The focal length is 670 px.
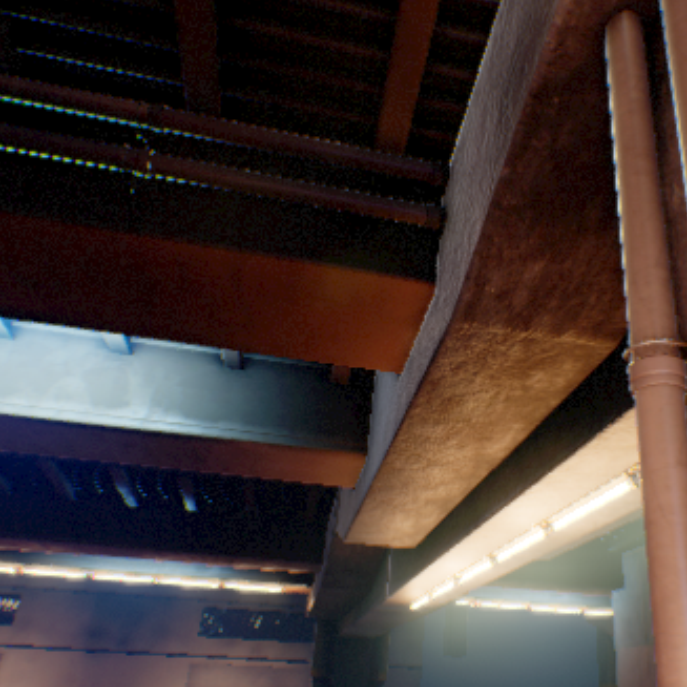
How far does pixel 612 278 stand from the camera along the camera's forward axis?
4.89 m

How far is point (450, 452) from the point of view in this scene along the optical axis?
8.24 metres

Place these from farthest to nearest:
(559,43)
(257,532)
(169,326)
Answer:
1. (257,532)
2. (169,326)
3. (559,43)

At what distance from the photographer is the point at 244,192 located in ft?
21.1

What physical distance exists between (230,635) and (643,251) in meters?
41.6

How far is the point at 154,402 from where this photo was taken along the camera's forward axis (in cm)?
1142

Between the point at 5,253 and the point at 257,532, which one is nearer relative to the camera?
the point at 5,253

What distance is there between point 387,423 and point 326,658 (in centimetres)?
2396

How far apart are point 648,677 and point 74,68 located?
69.9 feet

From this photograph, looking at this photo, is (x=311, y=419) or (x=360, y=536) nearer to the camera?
(x=311, y=419)

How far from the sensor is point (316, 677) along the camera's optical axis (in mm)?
28871

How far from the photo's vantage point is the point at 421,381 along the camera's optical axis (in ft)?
21.3

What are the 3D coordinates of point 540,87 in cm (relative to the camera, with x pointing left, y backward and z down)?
(-119, -391, -151)

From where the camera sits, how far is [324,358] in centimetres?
819

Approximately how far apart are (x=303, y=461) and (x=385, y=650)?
21237 mm

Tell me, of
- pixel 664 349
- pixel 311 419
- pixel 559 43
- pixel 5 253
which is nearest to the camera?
pixel 664 349

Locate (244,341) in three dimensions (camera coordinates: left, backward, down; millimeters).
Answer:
(1065, -8046, 1)

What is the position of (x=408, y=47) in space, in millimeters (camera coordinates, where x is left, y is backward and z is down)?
(-594, -5795, -2490)

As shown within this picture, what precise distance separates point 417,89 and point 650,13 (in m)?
2.81

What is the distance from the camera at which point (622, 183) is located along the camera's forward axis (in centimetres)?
308

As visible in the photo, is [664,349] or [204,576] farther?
[204,576]

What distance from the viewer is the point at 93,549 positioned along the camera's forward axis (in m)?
21.9

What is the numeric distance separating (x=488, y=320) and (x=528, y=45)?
6.76ft
